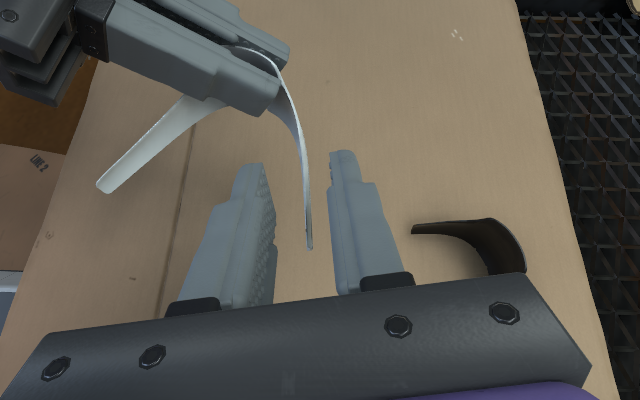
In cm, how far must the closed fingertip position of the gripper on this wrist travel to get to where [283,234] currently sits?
10.3

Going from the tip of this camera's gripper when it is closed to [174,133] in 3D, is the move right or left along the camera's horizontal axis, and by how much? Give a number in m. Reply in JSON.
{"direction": "left", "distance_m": 0.074}

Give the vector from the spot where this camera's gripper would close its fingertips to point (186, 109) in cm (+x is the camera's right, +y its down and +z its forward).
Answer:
(-6.6, -4.4, 4.2)

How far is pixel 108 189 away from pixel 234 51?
3.85 inches

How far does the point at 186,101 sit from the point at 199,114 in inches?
0.53

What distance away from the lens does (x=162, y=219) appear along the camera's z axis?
10.00 inches

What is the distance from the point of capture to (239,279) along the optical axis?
0.090 m

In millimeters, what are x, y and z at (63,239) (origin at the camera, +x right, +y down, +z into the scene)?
(-181, 28, 248)

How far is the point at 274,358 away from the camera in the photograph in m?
0.058

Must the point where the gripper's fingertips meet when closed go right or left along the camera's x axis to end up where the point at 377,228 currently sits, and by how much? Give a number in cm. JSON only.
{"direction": "right", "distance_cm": 2.4}

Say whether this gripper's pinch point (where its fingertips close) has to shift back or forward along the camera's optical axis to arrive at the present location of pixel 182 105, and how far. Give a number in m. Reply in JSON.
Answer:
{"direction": "forward", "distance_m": 0.037}

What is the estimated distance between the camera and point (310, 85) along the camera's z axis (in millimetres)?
302

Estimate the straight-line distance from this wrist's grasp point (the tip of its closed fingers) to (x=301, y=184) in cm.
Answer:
11.3

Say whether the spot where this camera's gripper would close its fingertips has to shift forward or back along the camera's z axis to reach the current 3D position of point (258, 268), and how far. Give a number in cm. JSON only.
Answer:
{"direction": "back", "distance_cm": 4.2}

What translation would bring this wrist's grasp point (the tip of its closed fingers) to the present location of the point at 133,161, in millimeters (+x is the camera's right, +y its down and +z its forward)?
(-92, -14, 35)

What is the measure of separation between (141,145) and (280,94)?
0.078 metres

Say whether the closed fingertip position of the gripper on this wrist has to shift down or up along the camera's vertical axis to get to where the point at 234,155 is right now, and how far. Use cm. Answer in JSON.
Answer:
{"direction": "up", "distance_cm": 2.8}

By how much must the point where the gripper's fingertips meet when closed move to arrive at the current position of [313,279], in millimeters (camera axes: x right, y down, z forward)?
(4, 60, 84)

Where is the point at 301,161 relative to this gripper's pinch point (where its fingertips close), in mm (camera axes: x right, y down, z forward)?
(-2, -15, 39)

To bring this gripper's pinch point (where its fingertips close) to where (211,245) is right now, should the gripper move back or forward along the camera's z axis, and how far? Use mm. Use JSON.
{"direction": "back", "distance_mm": 51}
